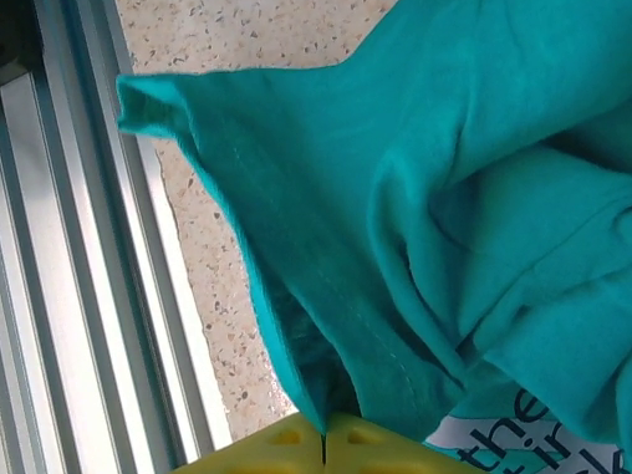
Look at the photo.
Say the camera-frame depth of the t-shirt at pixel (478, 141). 4.7 inches
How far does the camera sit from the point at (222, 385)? 7.9 inches
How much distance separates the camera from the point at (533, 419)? 6.2 inches
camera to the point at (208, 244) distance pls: 8.3 inches
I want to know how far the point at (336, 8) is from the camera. 8.0 inches
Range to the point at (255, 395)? 7.8 inches
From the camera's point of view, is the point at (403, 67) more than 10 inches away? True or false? false
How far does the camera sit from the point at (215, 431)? 7.9 inches
